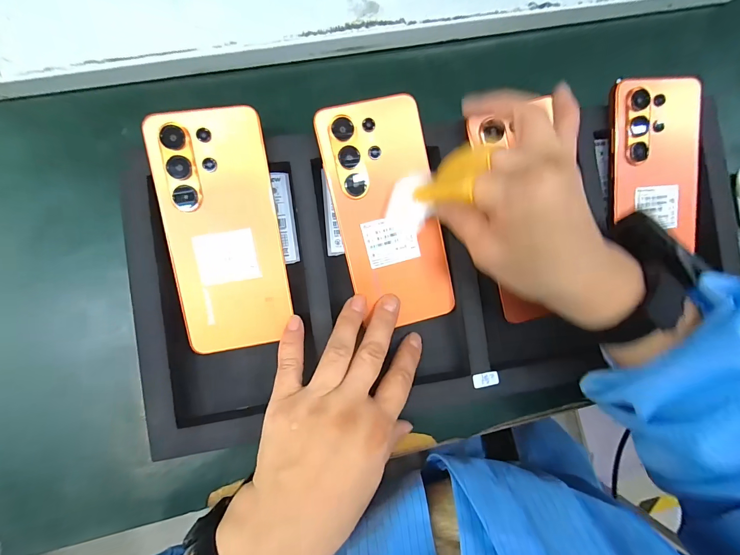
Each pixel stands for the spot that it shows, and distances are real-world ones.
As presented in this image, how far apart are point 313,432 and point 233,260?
13.2 cm

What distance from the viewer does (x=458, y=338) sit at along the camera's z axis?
10.98 inches

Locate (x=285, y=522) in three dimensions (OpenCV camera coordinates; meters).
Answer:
(-0.046, 0.134, 0.185)

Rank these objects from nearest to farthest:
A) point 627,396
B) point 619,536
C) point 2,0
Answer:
point 619,536
point 627,396
point 2,0

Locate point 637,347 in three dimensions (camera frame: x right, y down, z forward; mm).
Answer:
(165, 43, 209)

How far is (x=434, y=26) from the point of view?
27.9 cm

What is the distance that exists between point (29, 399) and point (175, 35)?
301 millimetres

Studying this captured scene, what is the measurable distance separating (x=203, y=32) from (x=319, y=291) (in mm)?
219

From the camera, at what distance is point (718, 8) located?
330mm

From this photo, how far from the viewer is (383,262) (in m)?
0.262

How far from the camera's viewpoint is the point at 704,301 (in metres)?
0.211

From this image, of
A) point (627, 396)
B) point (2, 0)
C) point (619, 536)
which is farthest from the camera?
point (2, 0)

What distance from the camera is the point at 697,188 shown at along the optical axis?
11.28 inches

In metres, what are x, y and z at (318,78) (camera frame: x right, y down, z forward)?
(-0.044, -0.170, 0.291)

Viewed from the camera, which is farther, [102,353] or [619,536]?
[102,353]

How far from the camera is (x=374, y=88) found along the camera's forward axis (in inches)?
11.88

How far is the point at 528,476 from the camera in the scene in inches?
9.04

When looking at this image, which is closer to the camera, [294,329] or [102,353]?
[294,329]

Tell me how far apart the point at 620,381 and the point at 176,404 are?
0.981 ft

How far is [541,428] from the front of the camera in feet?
1.286

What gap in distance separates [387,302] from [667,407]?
0.182 meters

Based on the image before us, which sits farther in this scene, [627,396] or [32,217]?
[32,217]

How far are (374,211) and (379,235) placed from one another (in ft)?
0.059
